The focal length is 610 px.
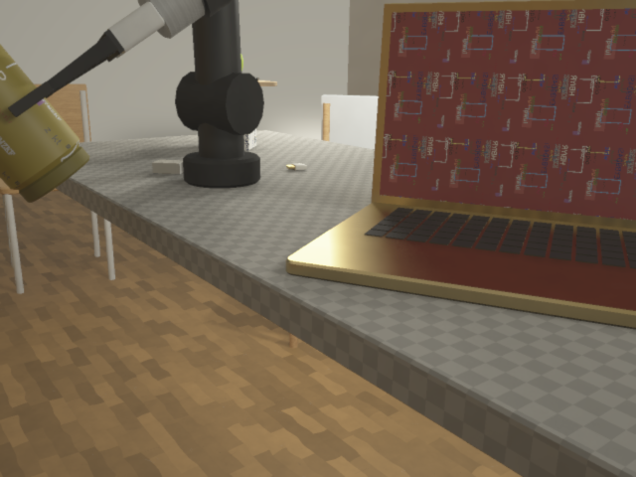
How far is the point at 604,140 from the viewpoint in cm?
56.2

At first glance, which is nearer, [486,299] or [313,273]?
[486,299]

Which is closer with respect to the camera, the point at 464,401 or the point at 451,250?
the point at 464,401

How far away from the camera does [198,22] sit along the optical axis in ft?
2.422

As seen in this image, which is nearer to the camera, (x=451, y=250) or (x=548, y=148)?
(x=451, y=250)

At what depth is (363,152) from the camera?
3.585 feet

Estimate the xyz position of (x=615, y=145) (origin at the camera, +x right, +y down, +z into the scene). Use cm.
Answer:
(27.2, -8.5, 55.9)

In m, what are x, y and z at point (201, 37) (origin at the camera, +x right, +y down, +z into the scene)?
(-0.142, -0.244, 0.742)

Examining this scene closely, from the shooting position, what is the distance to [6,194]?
2.490 m

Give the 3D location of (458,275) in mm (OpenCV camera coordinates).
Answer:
(100, 26, 435)

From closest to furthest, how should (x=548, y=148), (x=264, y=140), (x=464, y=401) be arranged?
(x=464, y=401)
(x=548, y=148)
(x=264, y=140)

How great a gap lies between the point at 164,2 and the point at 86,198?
12.13 inches

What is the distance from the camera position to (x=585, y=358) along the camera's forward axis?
1.123 feet

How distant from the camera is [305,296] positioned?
0.425m

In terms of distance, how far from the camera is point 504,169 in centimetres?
60.0

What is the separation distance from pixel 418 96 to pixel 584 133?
0.161m

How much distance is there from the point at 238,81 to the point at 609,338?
1.753 ft

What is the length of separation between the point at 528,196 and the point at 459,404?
337 mm

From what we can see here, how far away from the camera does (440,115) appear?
2.017 feet

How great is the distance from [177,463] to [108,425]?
0.275 metres

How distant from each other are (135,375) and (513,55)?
5.547ft

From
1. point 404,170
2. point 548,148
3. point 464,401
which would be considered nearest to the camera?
point 464,401

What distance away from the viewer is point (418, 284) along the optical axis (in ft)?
1.399
